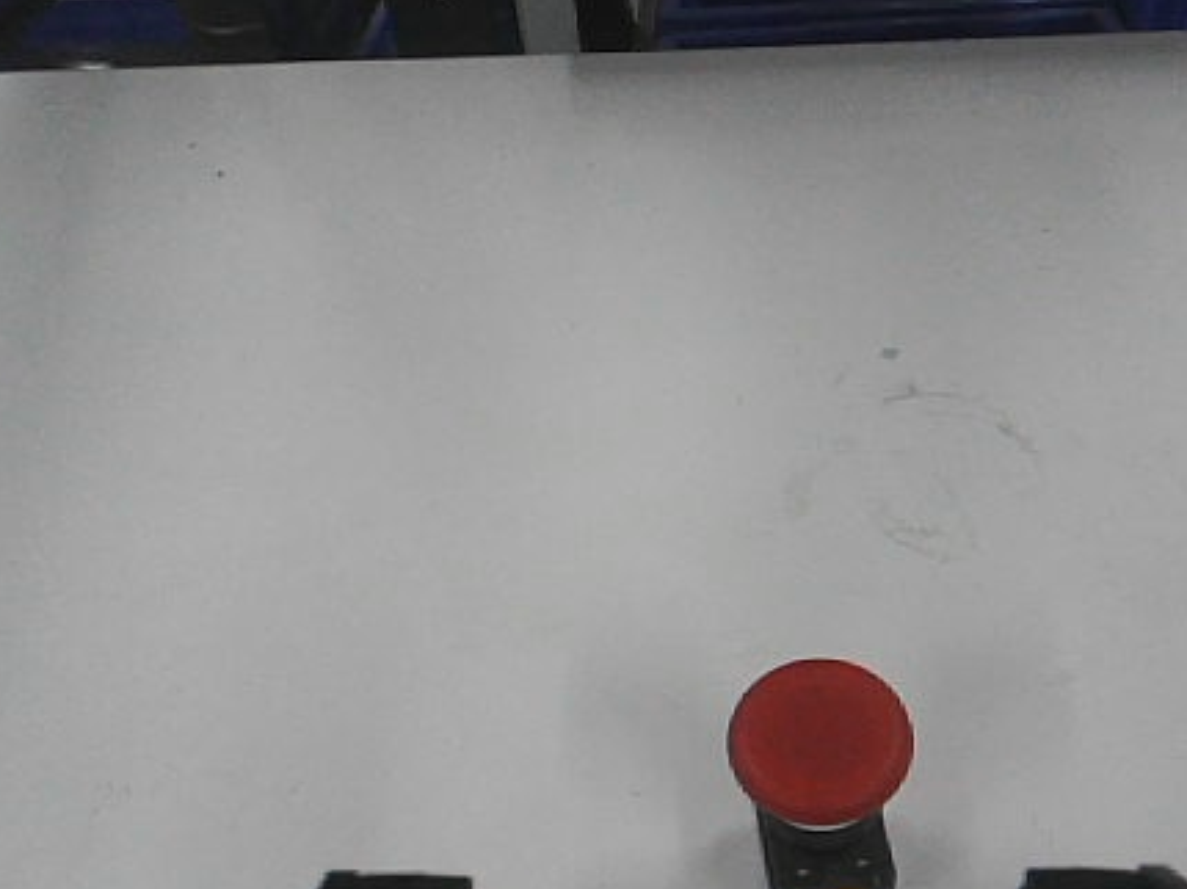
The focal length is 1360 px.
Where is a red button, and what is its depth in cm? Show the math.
Location: (821, 744)
Edges: (730, 742), (912, 742)
Size in the image = 912 - 730 = 182 px
Actual size ≈ 3.8 cm
Distance from the camera = focal length · actual size / size in the image = 1360 · 3.8 / 182 = 28.4 cm
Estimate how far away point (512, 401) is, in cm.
43.3
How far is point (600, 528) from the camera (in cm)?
40.8
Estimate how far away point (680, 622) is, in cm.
39.0
